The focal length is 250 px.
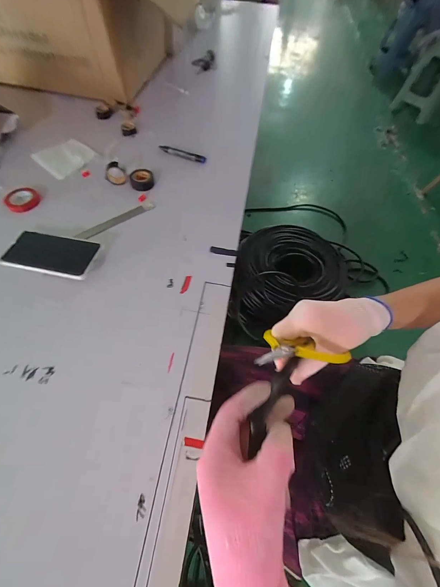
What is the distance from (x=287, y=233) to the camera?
1259 millimetres

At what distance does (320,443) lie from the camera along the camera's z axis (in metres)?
0.319

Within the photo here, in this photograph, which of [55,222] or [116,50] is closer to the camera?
[55,222]

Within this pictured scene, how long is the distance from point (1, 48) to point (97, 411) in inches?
39.47

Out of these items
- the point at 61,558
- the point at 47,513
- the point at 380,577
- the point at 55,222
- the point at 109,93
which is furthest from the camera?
the point at 109,93

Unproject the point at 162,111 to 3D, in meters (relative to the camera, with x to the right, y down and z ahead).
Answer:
(-0.215, -0.667, 0.980)

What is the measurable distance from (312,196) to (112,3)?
4.519 ft

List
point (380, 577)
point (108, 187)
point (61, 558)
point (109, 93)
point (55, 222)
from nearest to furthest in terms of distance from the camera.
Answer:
1. point (380, 577)
2. point (61, 558)
3. point (55, 222)
4. point (108, 187)
5. point (109, 93)

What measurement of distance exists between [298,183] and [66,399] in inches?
73.48

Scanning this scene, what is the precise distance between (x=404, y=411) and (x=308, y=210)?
1653 mm

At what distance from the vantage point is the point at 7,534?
33.5cm

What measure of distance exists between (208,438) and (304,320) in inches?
7.05

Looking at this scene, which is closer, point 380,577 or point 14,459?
point 380,577

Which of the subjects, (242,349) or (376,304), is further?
(242,349)

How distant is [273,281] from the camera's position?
3.456 ft

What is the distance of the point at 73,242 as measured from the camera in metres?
0.448

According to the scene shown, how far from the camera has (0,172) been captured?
57.1 centimetres

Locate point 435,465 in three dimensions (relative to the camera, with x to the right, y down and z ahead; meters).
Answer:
(0.188, 0.151, 0.214)

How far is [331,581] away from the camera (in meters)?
0.282

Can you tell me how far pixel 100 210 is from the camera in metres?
0.524

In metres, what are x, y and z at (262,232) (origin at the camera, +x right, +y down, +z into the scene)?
(0.202, -0.281, 1.226)

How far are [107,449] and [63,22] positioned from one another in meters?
0.963

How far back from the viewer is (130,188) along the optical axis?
0.557m
